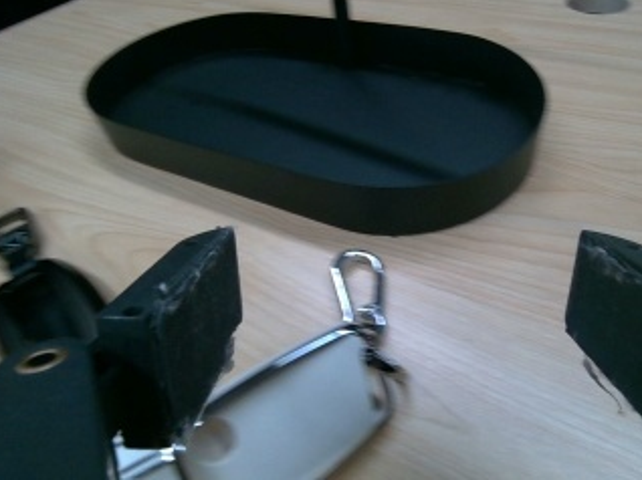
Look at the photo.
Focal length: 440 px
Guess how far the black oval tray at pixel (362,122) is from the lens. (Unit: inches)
In camera coordinates, the black oval tray at pixel (362,122) has a depth of 10.8 inches.

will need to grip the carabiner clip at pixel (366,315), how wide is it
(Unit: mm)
The span of the carabiner clip at pixel (366,315) from edge to edge is 18 millimeters.

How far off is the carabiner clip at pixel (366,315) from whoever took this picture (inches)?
The carabiner clip at pixel (366,315) sits 7.0 inches from the camera.

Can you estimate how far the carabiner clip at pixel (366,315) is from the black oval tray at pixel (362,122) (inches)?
The real-world distance between the black oval tray at pixel (362,122) and the carabiner clip at pixel (366,315) is approximately 5.6 inches.

